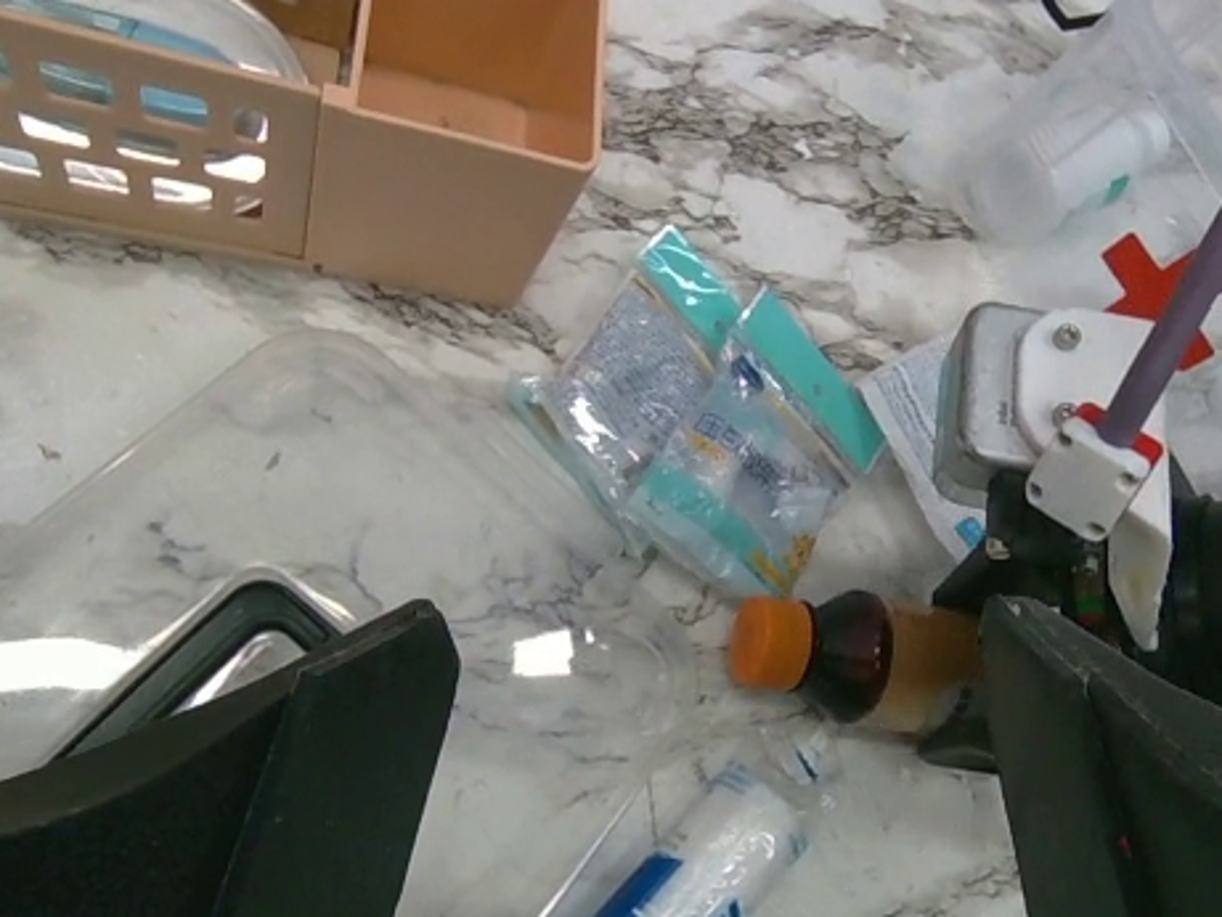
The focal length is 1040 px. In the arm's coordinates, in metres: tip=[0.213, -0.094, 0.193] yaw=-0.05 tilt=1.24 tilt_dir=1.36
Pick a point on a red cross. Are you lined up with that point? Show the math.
Red cross: pixel (1146, 284)
Going straight down, the gripper lands at: (472, 737)
Gap right in the image ≈ 0.232 m
Gap up in the image ≈ 0.173 m
Image right, in the arm's axes = (cos(yaw), sin(yaw)) = (cos(-0.05), sin(-0.05)) = (0.999, -0.050)
Image up, in the arm's axes = (-sin(yaw), cos(yaw)) = (0.050, 0.999)
Move = gap right * image right + gap up * image up = 0.232 * (0.999, -0.050) + 0.173 * (0.050, 0.999) = (0.240, 0.161) m
Target = tip + move = (0.213, -0.094) + (0.240, 0.161) = (0.453, 0.067) m
Distance to move = sqrt(0.240^2 + 0.161^2) = 0.289 m
Lined up (within 0.02 m)? 0.289 >= 0.02, so no
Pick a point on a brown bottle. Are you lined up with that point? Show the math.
Brown bottle: pixel (881, 663)
Going straight down, the gripper lands at: (472, 737)
Gap right in the image ≈ 0.113 m
Gap up in the image ≈ 0.022 m
Image right, in the arm's axes = (cos(yaw), sin(yaw)) = (cos(-0.05), sin(-0.05)) = (0.999, -0.050)
Image up, in the arm's axes = (-sin(yaw), cos(yaw)) = (0.050, 0.999)
Move = gap right * image right + gap up * image up = 0.113 * (0.999, -0.050) + 0.022 * (0.050, 0.999) = (0.114, 0.016) m
Target = tip + move = (0.213, -0.094) + (0.114, 0.016) = (0.327, -0.078) m
Distance to move = sqrt(0.114^2 + 0.016^2) = 0.115 m
Lined up (within 0.02 m)? 0.115 >= 0.02, so no
